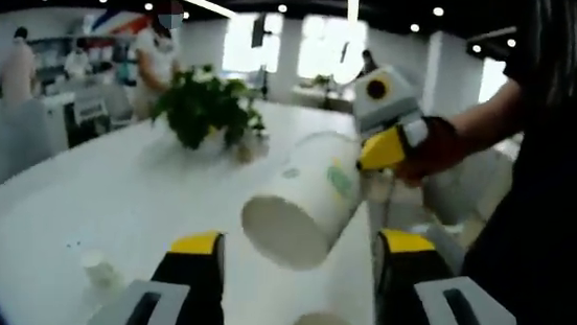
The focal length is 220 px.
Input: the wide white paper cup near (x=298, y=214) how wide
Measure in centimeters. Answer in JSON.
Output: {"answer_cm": 5}
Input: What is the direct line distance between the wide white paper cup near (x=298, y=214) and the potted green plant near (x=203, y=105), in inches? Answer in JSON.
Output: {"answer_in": 25}
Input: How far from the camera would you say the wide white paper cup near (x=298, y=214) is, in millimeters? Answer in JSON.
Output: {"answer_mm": 101}
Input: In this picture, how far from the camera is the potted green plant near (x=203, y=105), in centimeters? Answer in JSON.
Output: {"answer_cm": 65}
